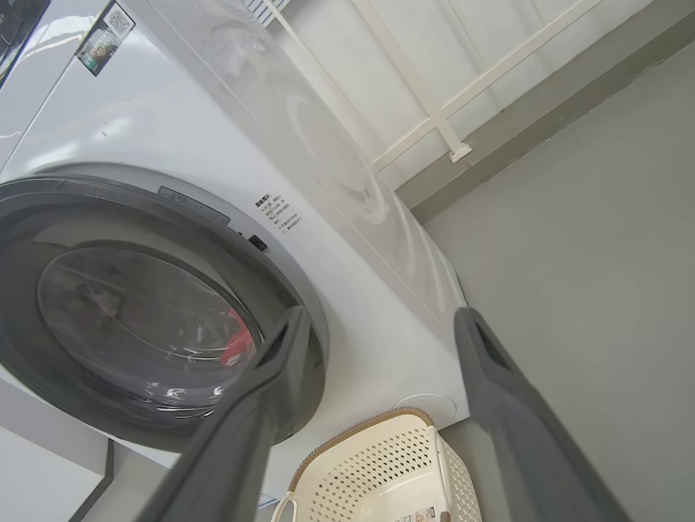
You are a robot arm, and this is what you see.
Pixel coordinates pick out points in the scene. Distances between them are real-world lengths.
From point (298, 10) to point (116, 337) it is 93.6cm.
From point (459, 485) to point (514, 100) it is 113.8cm.
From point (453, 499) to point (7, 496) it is 182.0cm.
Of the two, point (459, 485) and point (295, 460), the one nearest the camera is point (459, 485).
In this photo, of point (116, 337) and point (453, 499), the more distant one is point (116, 337).
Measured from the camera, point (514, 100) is 115.1cm away.
